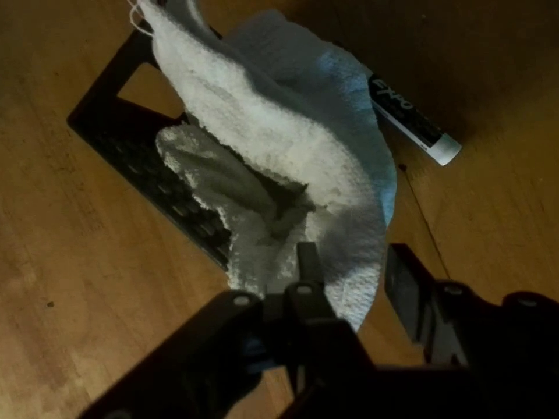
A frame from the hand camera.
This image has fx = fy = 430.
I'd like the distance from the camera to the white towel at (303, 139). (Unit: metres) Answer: 0.172 m
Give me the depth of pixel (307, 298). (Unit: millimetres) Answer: 120 mm
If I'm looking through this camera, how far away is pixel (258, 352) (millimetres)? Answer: 115 mm
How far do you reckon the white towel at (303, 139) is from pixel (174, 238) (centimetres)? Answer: 19.9 cm
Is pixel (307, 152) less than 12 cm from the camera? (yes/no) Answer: No
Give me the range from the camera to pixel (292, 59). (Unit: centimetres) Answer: 18.7 cm
